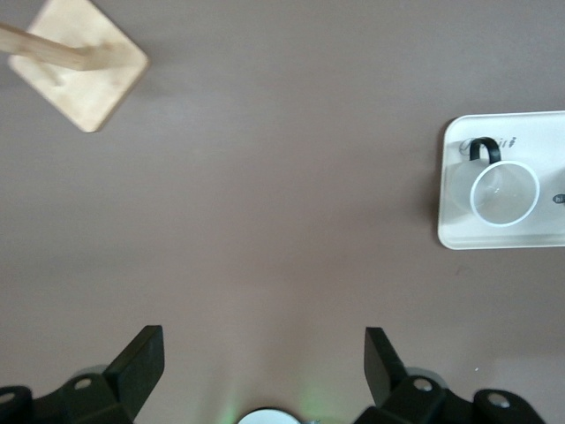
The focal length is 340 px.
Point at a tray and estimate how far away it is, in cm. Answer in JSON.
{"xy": [531, 139], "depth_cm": 54.2}
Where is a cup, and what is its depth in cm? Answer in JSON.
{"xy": [497, 189], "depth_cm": 56.3}
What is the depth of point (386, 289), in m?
0.618
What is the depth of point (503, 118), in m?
0.535
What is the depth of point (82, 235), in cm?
61.5
